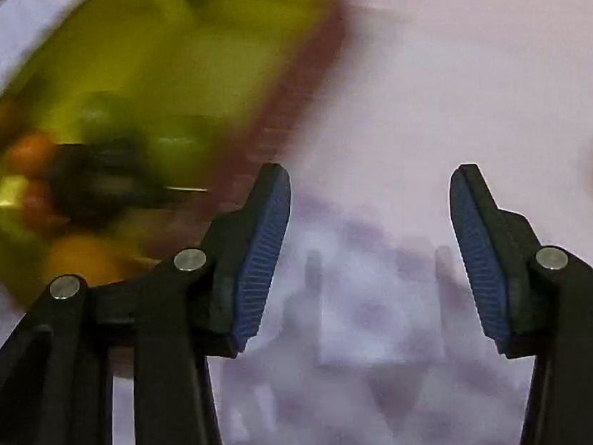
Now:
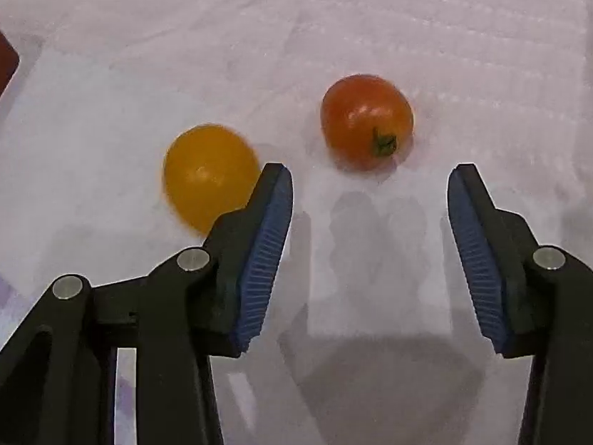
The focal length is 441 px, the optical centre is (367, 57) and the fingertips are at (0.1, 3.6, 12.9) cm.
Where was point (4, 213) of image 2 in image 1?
[392, 185]
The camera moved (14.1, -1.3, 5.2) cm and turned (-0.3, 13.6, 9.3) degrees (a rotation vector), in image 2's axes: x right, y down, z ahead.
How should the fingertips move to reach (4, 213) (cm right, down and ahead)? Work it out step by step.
In image 1: (392, 185)
Lens distortion: too large to triangulate
Depth by eye ≈ 13.9 cm
Right of the camera ≈ -16.5 cm
Down from the camera ≈ 7.1 cm
Offset = (right, down, depth) - fingertips = (-16.5, 7.1, 13.9) - (0.1, 3.6, 12.9) = (-16.6, 3.5, 1.0) cm
Between the fingers? no
